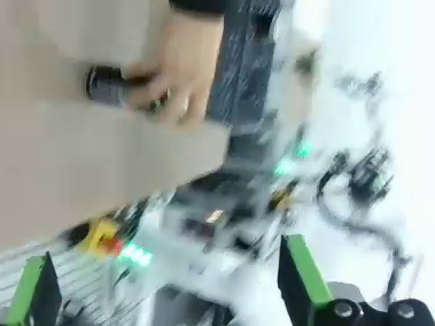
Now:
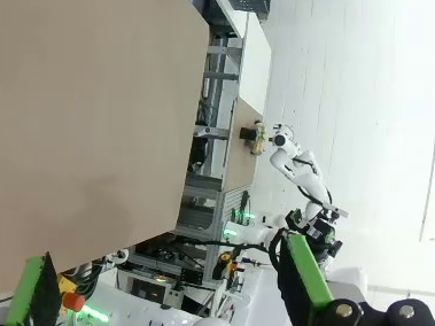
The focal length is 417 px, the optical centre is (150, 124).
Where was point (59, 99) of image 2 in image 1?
[81, 40]
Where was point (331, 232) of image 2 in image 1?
[378, 176]
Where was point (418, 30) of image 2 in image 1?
out of view
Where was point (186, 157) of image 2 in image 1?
hidden
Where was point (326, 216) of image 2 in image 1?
[376, 159]
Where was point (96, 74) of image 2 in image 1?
[124, 11]
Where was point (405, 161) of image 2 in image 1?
out of view
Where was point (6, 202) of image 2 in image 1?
[27, 151]
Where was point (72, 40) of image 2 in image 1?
out of view
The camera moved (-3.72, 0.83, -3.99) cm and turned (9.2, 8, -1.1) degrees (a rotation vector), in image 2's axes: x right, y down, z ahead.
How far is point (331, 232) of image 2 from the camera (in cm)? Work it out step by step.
Match in image 1: (378, 176)
Lens distortion: too large to triangulate
Depth ≈ 88.5 cm
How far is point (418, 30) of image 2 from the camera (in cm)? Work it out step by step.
Match in image 1: out of view, so can't triangulate
Depth ≈ 371.0 cm
